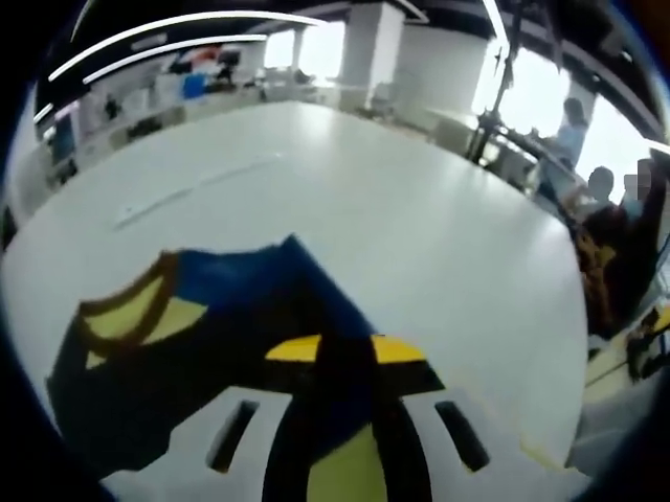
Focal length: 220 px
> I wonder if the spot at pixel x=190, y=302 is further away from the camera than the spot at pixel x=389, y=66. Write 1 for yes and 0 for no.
0
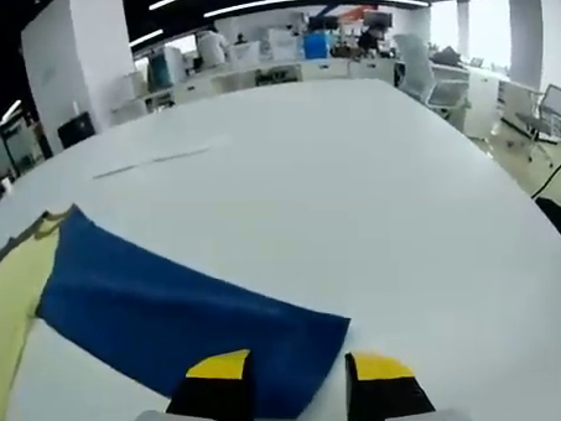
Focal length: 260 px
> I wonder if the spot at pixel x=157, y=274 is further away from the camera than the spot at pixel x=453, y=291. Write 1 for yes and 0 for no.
1
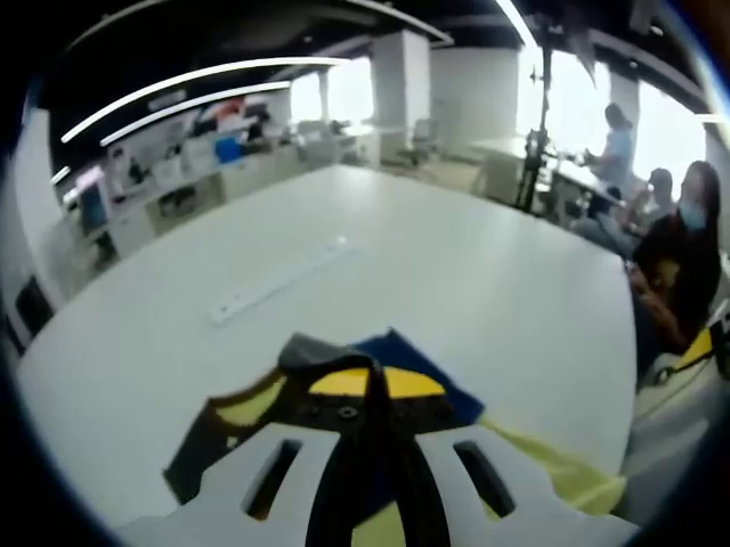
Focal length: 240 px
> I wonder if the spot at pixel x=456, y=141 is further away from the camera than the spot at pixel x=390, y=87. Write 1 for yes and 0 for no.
1
